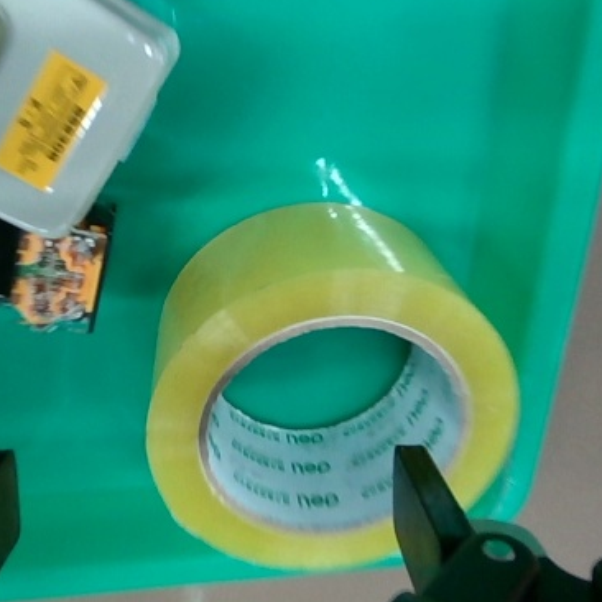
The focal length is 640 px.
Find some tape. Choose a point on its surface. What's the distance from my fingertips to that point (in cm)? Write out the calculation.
Where the fingertips would meet: pixel (208, 460), depth: about 16.4 cm
Tape: pixel (334, 385), depth: about 23.6 cm
Ahead = object depth - fingertip depth = 23.6 - 16.4 = 7.2 cm
Right of the fingertips: about 4.2 cm
Down from the fingertips: about -0.1 cm
Straight-line distance = sqrt(ahead^2 + right^2 + down^2) = sqrt(7.2^2 + 4.2^2 + (-0.1)^2) = 8.3 cm
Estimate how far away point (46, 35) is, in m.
0.132
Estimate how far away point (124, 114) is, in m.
0.139
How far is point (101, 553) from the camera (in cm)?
22.6
